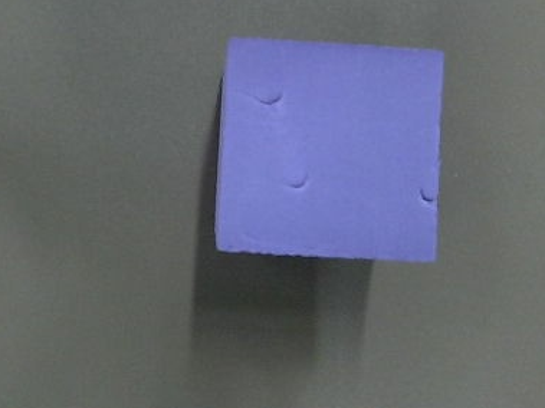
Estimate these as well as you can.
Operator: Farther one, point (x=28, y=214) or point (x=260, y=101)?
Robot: Between point (x=28, y=214) and point (x=260, y=101), the greater distance from the camera belongs to point (x=28, y=214).
